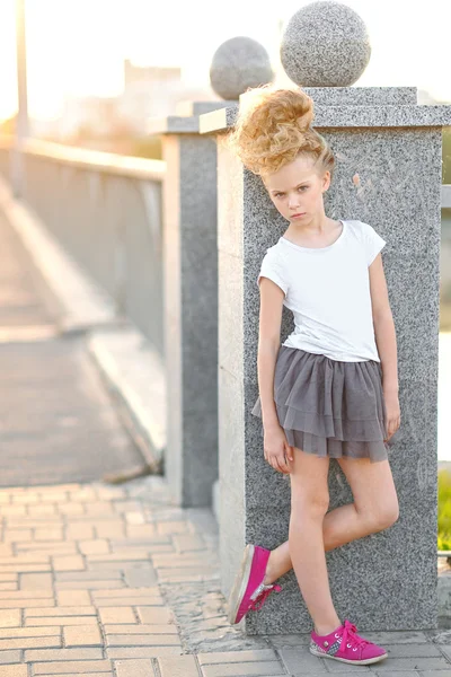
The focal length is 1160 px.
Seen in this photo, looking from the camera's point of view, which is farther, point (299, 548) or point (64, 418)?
point (64, 418)

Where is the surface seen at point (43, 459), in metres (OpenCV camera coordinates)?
(-1.02, 0.68, 6.50)

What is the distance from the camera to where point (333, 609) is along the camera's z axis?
366 cm

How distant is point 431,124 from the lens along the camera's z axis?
3.62 metres

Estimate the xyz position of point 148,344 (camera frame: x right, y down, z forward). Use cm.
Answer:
(-60, 5, 900)

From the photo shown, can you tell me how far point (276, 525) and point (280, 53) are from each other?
1.56 metres

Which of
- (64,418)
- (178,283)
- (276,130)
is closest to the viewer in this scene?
(276,130)

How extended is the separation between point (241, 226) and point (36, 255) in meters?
12.6

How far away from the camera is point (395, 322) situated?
12.4ft

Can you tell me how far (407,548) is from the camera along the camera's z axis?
3.87 metres

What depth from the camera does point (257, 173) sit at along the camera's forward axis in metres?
3.56

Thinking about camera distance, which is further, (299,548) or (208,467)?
(208,467)

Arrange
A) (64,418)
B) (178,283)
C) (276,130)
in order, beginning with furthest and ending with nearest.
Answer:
(64,418) > (178,283) > (276,130)

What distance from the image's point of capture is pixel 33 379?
8820 mm

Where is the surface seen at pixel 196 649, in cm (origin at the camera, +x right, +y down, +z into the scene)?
(-9, 101, 377)

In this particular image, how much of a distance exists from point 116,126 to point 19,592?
2039 centimetres

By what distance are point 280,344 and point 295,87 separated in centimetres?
80

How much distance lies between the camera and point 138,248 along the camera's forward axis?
917cm

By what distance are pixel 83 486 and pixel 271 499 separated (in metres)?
2.35

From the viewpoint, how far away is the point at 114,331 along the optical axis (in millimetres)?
10172

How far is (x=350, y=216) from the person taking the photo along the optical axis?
3.68 metres

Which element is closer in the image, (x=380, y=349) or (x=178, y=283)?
(x=380, y=349)

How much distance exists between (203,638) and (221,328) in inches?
42.8
